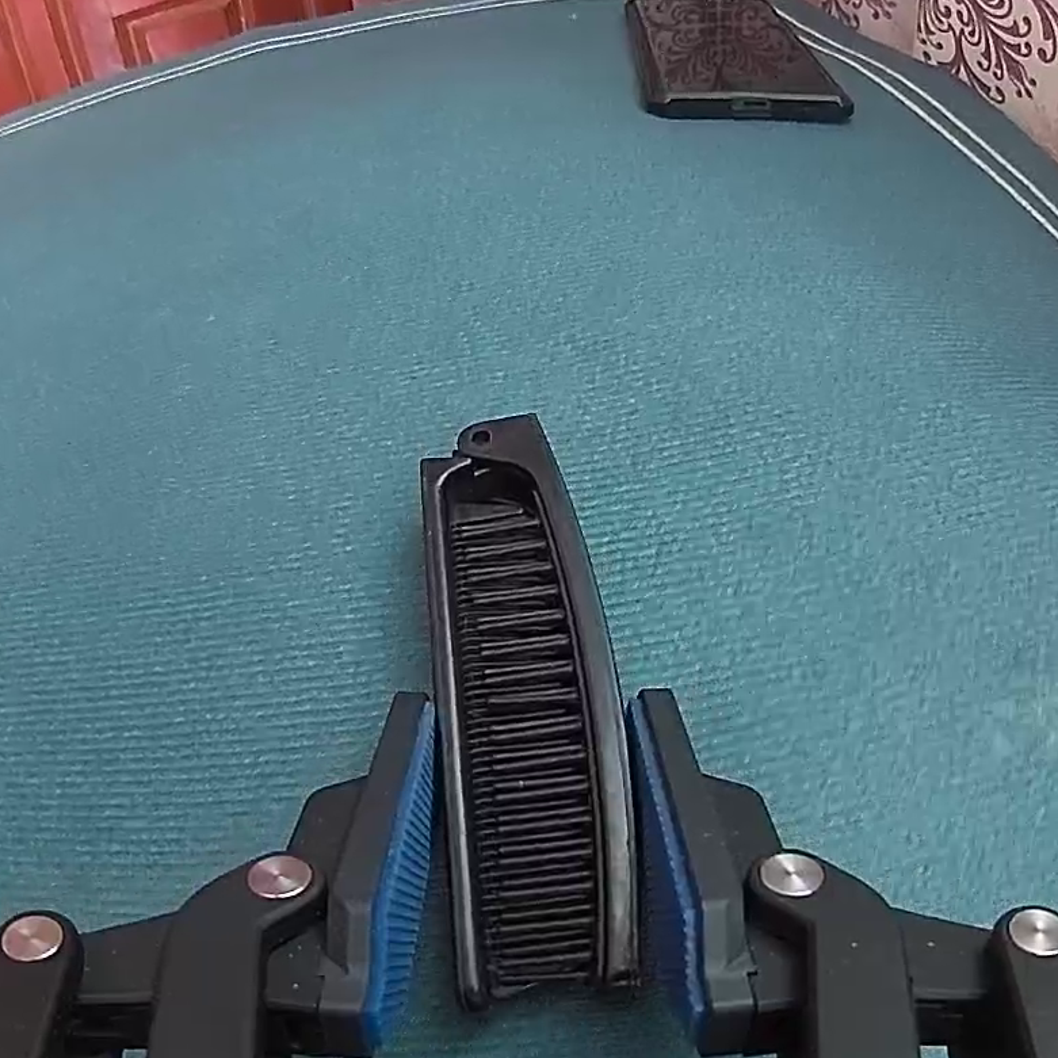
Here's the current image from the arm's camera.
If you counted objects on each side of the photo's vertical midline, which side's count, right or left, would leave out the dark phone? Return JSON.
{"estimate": "left"}

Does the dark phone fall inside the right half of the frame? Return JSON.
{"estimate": "yes"}

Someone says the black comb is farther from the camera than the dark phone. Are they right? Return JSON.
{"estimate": "no"}

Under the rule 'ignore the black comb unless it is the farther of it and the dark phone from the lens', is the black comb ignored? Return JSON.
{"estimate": "yes"}

